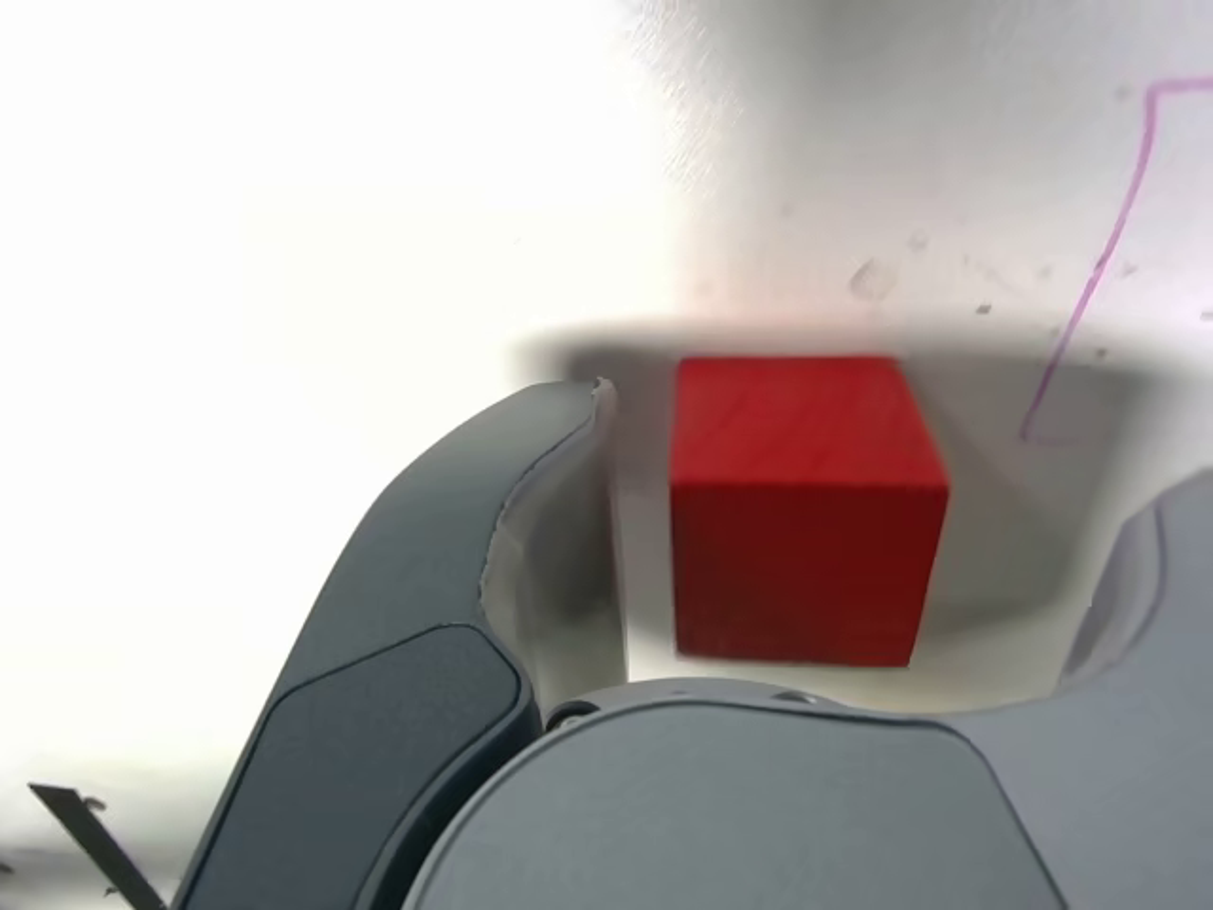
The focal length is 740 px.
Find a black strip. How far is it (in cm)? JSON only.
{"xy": [65, 804], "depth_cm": 28.7}
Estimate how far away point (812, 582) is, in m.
0.11
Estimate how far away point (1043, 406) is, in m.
0.14
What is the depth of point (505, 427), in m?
0.10
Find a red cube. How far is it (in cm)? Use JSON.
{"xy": [806, 469], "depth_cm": 10.8}
